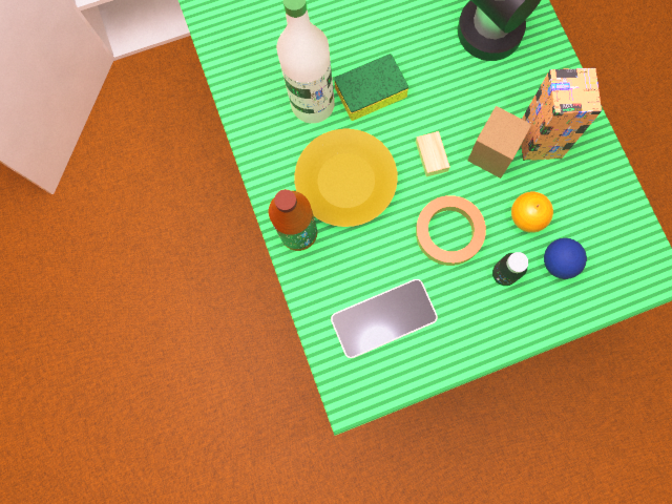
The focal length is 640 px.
sensor-to-block at x=432, y=153 distance (centimetres) ... 106.9
pixel x=560, y=0 to the plate at x=347, y=176 depth separation (centimetres) ... 85.5
camera range to pixel x=533, y=179 (centimetres) ... 107.6
pixel x=495, y=201 range from camera (centimetres) ... 107.1
pixel x=282, y=239 vs pixel x=7, y=210 farther ... pixel x=7, y=210
the bottle at x=510, y=268 range from camera (centimetres) ... 95.2
pixel x=353, y=189 vs the box at x=561, y=112 depth delta (centimetres) ... 18.4
camera depth of pixel x=23, y=124 (centimetres) ... 164.7
